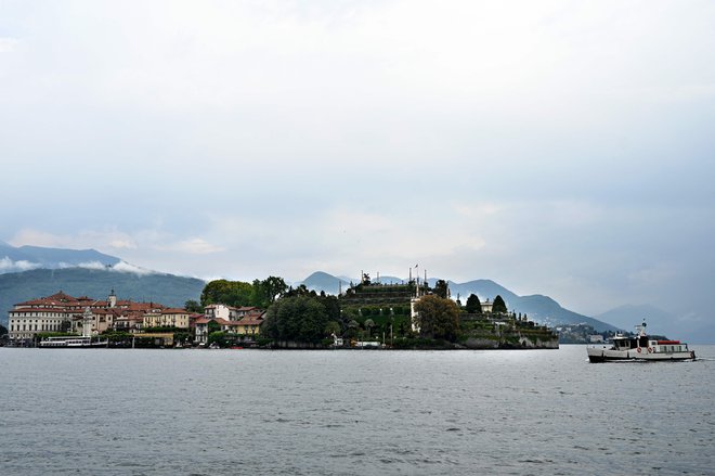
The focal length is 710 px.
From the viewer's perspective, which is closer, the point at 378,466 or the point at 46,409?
the point at 378,466

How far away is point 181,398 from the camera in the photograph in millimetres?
59562

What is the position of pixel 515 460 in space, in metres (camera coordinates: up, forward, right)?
(-10.64, 34.19, 7.55)

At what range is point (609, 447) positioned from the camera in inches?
1475

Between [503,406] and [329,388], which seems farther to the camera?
[329,388]

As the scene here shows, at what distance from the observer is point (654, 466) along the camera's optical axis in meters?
32.6

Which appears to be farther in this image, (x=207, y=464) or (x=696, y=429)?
(x=696, y=429)

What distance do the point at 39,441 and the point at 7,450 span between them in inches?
107

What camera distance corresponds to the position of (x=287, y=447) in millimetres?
37094

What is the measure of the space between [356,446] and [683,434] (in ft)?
64.1

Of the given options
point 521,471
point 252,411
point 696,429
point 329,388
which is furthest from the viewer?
point 329,388

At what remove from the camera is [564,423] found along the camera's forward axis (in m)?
45.9

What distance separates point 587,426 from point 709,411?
14216mm

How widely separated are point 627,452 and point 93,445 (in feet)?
90.0

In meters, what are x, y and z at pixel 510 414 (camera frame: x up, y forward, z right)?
(-12.39, 50.09, 10.76)

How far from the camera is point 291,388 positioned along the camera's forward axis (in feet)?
226

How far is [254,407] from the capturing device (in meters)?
53.7

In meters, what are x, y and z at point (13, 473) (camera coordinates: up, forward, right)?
(-10.08, 30.61, -14.75)

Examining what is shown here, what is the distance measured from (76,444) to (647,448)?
29882 millimetres

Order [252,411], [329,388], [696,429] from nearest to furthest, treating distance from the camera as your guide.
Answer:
1. [696,429]
2. [252,411]
3. [329,388]

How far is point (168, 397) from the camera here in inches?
2376

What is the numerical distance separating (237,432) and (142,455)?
7.97 m

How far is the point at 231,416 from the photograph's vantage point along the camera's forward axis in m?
48.2
